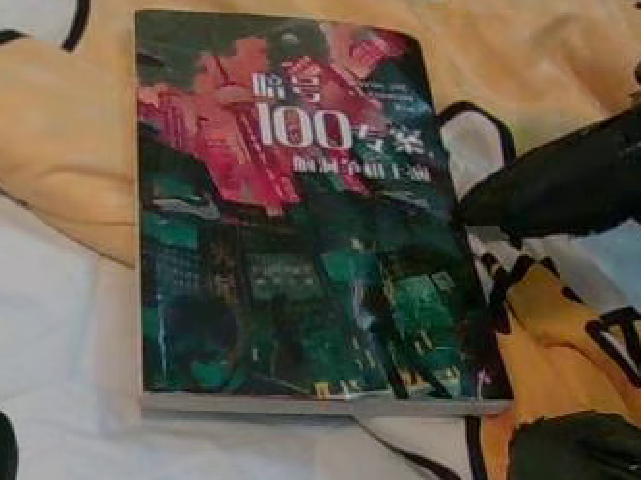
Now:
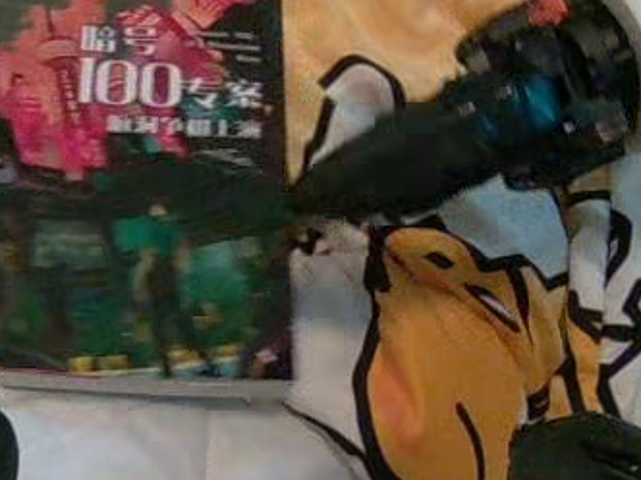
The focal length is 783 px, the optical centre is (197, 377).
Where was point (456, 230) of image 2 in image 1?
[566, 281]
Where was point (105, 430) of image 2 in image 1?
[211, 464]
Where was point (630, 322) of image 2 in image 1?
out of view
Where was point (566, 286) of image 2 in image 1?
out of view
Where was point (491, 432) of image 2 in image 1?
out of view
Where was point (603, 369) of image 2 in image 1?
out of view
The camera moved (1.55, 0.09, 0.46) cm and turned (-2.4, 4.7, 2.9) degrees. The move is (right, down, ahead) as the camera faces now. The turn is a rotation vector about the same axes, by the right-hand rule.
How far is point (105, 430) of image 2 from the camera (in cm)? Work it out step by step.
Same point in image 1: (211, 464)
Lens distortion: small
With the camera's turn undone = (211, 464) rotated by (2.4, -4.7, -2.9) degrees = (150, 432)
Parallax in x = 150 - 105 = 45 px
Pixels from centre = 150 - 197 = -47 px
Depth = (focal length * move right - pixels from centre * move ahead) / parallax = (783 * 1.55 - (-47) * 0.46) / 45 = (1213.65 - (-21.62)) / 45 = 1235.27 / 45 = 27.5 cm
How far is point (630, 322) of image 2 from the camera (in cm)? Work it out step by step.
Same point in image 1: out of view, so can't triangulate
Depth by eye: about 34.8 cm
